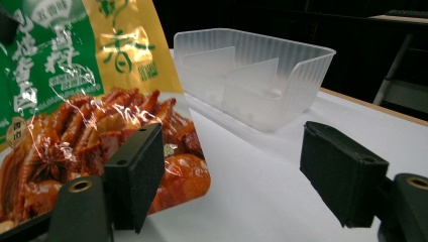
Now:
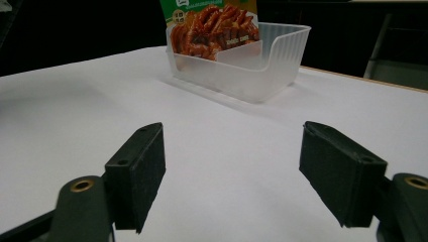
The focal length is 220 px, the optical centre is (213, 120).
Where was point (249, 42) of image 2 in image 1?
[266, 59]
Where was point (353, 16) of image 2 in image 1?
[372, 33]
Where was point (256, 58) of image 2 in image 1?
[270, 77]
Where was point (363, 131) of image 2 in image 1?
hidden
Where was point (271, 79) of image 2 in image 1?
[285, 107]
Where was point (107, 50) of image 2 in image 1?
hidden
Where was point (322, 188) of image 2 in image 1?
on the gripper
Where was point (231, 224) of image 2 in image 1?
out of view
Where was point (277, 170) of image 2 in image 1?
[286, 231]
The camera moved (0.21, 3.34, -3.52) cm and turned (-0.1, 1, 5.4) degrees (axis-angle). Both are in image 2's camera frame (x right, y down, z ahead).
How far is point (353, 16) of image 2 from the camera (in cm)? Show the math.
Same point in image 1: (372, 33)
Lens distortion: small
Corrected for the turn = (372, 33) rotated by (0.1, -1, -5.4) degrees = (358, 19)
Disparity in x = 358 - 353 = 5 px, too small to triangulate
Depth by eye ≈ 135.2 cm
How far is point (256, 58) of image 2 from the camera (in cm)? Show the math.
Same point in image 1: (270, 77)
Lens distortion: small
Corrected for the turn = (270, 77) rotated by (0.1, -1, -5.4) degrees = (262, 72)
Disparity in y = 72 - 58 = 14 px
Pixels from centre = 72 - 120 = -48 px
Depth = (focal length × move down - pixels from centre × move ahead) / disparity = (220 × 3.34 - (-48) × (-3.52)) / 14 = (734.8 - 168.96) / 14 = 565.84 / 14 = 40.4 cm
